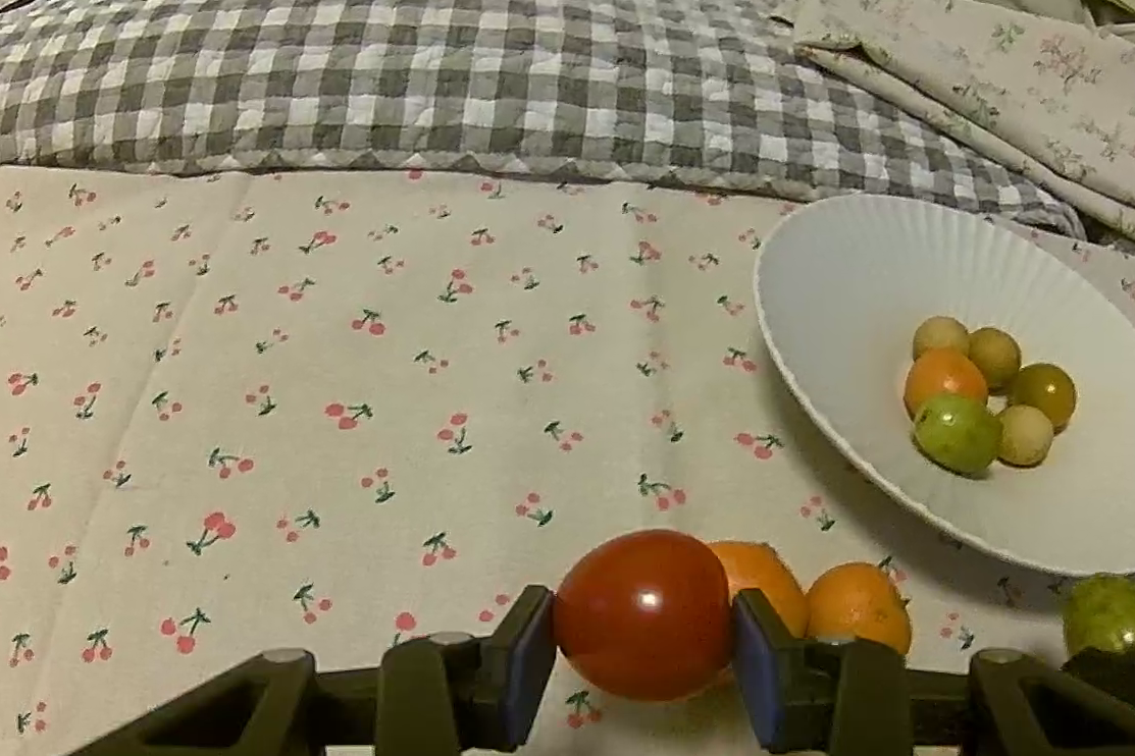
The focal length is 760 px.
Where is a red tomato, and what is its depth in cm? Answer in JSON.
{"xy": [640, 612], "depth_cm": 13.9}
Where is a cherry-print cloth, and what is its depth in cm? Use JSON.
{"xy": [158, 433], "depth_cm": 23.8}
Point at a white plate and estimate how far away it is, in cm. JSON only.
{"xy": [849, 272], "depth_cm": 32.4}
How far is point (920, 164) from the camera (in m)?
0.404
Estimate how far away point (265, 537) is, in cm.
22.2
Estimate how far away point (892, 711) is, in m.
0.082
